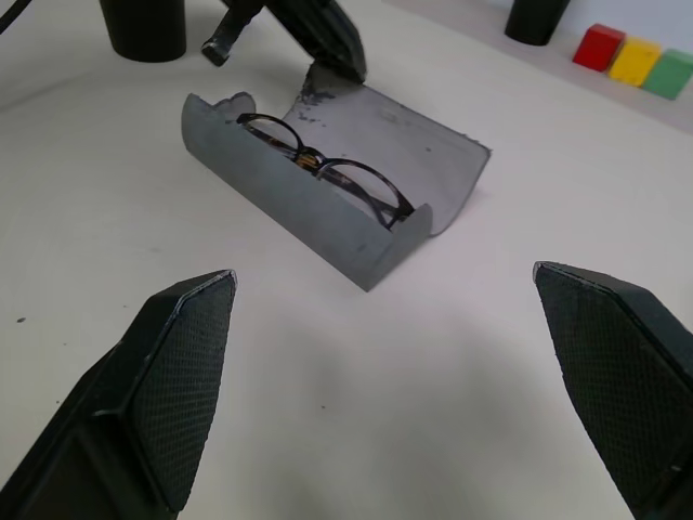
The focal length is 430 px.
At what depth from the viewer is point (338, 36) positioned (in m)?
0.278

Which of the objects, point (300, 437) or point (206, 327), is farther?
point (300, 437)

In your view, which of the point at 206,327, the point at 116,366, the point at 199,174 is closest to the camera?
the point at 116,366

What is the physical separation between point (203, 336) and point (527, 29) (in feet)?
2.059

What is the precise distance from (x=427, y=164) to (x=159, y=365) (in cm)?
24.0

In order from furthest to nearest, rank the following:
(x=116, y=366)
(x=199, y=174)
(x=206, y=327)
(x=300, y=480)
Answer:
(x=199, y=174) → (x=300, y=480) → (x=206, y=327) → (x=116, y=366)

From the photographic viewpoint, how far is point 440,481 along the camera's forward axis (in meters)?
0.149

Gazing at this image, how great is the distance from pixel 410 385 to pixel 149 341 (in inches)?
5.21

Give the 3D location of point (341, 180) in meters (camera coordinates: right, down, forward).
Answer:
(-0.001, -0.047, 0.258)

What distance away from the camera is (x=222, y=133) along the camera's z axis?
245 mm

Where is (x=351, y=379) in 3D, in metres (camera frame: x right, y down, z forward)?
(0.003, 0.049, 0.178)

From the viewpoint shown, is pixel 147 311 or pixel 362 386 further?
pixel 362 386

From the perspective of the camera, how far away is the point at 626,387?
0.226 ft

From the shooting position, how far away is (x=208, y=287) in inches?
3.43

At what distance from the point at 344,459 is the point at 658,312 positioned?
0.389 feet

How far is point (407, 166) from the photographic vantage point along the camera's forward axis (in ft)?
0.919

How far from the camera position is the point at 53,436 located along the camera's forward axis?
5.4 centimetres

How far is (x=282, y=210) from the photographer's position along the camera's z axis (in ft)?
0.784

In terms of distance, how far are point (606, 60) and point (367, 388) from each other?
1.818 feet

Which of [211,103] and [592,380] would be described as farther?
[211,103]

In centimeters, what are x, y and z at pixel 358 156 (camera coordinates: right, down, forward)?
(1.0, -6.8, 28.7)

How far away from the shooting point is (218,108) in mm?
265
